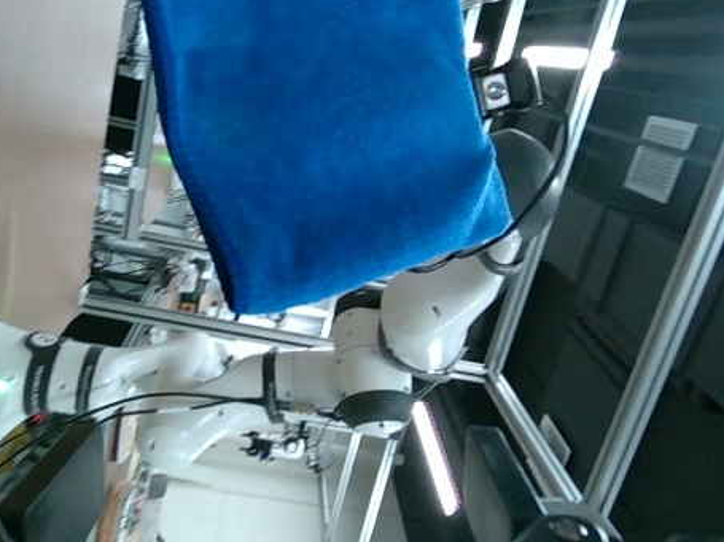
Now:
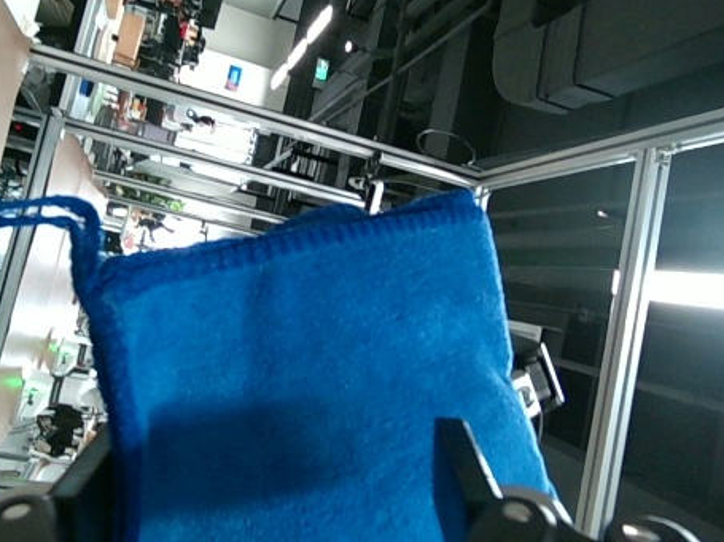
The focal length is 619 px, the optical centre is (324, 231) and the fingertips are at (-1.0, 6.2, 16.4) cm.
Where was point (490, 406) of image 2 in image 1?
[433, 75]
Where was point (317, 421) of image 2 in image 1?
[296, 68]
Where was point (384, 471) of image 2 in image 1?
[342, 104]
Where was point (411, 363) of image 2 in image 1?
[369, 38]
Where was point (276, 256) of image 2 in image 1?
out of view
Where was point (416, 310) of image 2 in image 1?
[372, 0]
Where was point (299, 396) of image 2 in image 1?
[284, 52]
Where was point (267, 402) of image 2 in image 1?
[262, 54]
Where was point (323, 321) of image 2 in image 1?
[302, 4]
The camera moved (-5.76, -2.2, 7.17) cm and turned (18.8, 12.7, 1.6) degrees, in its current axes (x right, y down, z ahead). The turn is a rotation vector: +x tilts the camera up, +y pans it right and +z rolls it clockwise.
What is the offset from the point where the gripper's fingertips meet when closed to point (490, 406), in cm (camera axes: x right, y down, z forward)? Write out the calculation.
Same point in image 1: (433, 75)
Lens distortion: small
Without the rotation = (433, 75) rotated by (-18.8, -12.7, -1.6) degrees = (291, 282)
Parallax in x = 291 − 490 = -199 px
Pixels from centre = 291 − 324 = -33 px
Depth = (focal length × move right − pixels from centre × move ahead) / parallax = (619 × (-5.76) − (-33) × 7.17) / (-199) = (-3565.44 − (-236.61)) / (-199) = -3328.83 / (-199) = 16.7 cm
Right of the camera = (x − centre x) × depth / focal length = (490 − 324) × 16.7 / 619 = 4.5 cm
Down from the camera = (y − centre y) × depth / focal length = (406 − 231) × 16.7 / 619 = 4.7 cm
From the fingertips = (right, down, depth) − fingertips = (4.5, 4.7, 16.7) − (-1.0, 6.2, 16.4) = (5.5, -1.5, 0.3) cm
Would the fingertips close on that exact spot? no
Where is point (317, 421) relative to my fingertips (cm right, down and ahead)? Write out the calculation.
Same point in image 1: (296, 68)
Lens distortion: small
Without the rotation = (296, 68) rotated by (-18.8, -12.7, -1.6) degrees = (155, 276)
Parallax in x = 155 − 317 = -162 px
Pixels from centre = 155 − 324 = -169 px
Depth = (focal length × move right − pixels from centre × move ahead) / parallax = (619 × (-5.76) − (-169) × 7.17) / (-162) = (-3565.44 − (-1211.73)) / (-162) = -2353.71 / (-162) = 14.5 cm
Right of the camera = (x − centre x) × depth / focal length = (317 − 324) × 14.5 / 619 = -0.2 cm
Down from the camera = (y − centre y) × depth / focal length = (421 − 231) × 14.5 / 619 = 4.5 cm
From the fingertips = (right, down, depth) − fingertips = (-0.2, 4.5, 14.5) − (-1.0, 6.2, 16.4) = (0.8, -1.7, -1.9) cm
Would the fingertips close on that exact spot? no
